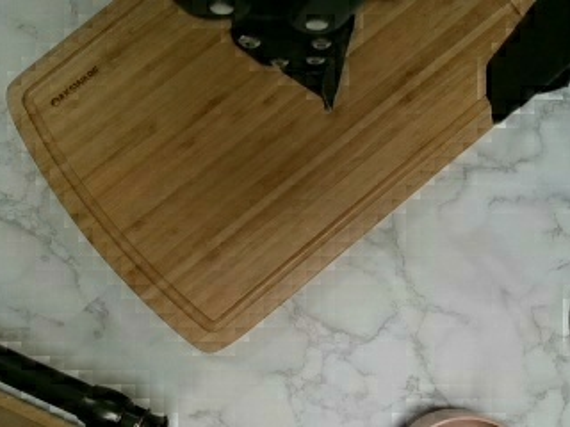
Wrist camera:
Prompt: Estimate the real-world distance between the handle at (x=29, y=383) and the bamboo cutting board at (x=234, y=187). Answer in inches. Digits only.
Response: 8.1

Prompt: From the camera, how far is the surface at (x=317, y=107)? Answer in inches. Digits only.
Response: 18.6

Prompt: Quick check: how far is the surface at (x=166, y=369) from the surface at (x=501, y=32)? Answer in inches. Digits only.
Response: 16.2

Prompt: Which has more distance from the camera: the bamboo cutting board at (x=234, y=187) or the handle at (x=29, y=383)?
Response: bamboo cutting board

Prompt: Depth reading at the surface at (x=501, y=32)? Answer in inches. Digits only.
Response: 18.9

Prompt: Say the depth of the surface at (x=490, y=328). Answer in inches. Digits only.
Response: 18.1

